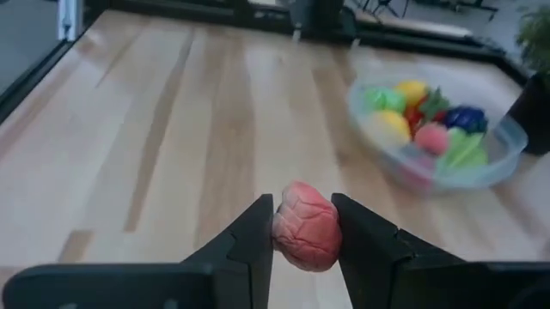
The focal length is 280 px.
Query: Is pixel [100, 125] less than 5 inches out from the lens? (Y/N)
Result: N
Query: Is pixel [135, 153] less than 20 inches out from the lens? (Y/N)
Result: Y
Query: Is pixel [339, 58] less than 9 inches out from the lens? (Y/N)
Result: N
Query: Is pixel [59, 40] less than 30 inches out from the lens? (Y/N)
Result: Y
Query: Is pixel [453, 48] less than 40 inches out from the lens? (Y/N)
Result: Y
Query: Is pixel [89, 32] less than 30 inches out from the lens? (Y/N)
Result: Y
